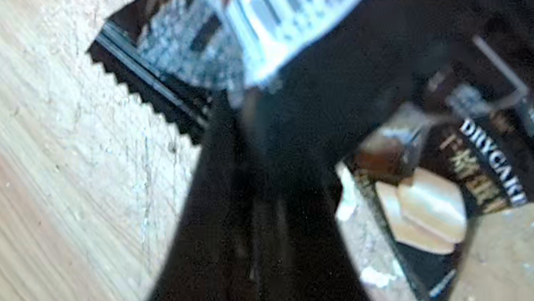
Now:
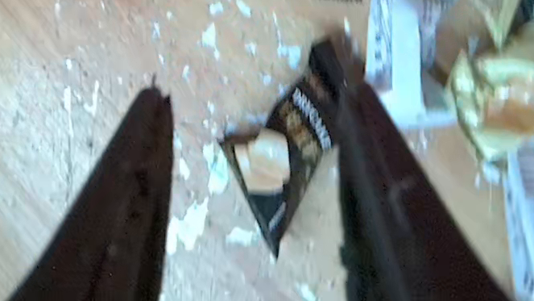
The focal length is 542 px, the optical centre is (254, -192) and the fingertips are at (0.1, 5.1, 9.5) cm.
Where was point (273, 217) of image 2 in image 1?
[438, 283]
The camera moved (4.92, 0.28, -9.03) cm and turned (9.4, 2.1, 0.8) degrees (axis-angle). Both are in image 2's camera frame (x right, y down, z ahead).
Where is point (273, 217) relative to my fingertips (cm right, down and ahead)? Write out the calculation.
Match in image 1: (438, 283)
Lens distortion: small
With the camera's turn undone = (438, 283) rotated by (-9.4, -2.1, -0.8) degrees = (456, 457)
Disparity in y = 457 - 217 = 240 px
Pixels from centre = 457 - (-192) = 649 px
Depth = (focal length * move down - pixels from centre * move ahead) / disparity = (542 * 0.28 - 649 * (-9.03)) / 240 = (151.76 - (-5860.47)) / 240 = 6012.23 / 240 = 25.1 cm
Right of the camera ~ 0.9 cm
Down from the camera ~ 17.7 cm
From the fingertips = (right, down, depth) - fingertips = (0.9, 17.7, 25.1) - (0.1, 5.1, 9.5) = (0.8, 12.6, 15.6) cm
Between the fingers? no
